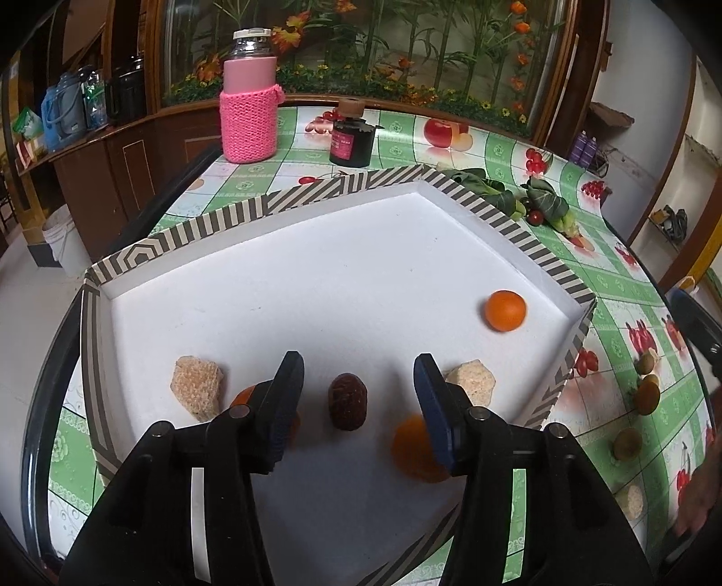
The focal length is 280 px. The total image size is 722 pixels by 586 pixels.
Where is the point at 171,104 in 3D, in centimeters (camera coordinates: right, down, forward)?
(-78.6, -80.5, 76.7)

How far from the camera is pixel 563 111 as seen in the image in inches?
38.29

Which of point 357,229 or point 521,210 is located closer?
point 357,229

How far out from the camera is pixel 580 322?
173 mm

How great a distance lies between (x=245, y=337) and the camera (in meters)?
0.152

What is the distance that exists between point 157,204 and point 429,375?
0.982ft

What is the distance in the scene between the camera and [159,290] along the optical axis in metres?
0.162

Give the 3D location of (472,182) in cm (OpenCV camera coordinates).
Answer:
(12.9, -12.6, 27.6)

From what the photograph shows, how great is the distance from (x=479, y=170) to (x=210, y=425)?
1.301ft

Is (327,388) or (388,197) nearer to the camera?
(327,388)

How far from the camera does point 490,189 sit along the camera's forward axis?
281 millimetres

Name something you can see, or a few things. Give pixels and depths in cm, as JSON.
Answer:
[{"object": "dark red date", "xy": [346, 400], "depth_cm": 12.2}, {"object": "pink knit-sleeved bottle", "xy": [248, 104], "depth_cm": 25.9}, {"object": "dark jar", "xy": [352, 135], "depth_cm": 31.0}]

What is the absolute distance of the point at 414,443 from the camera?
4.01 inches

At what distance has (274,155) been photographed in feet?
1.145

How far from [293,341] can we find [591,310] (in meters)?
0.229

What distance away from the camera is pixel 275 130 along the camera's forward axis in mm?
320

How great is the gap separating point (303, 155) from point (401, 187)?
6.64 inches

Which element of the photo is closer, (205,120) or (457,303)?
(457,303)
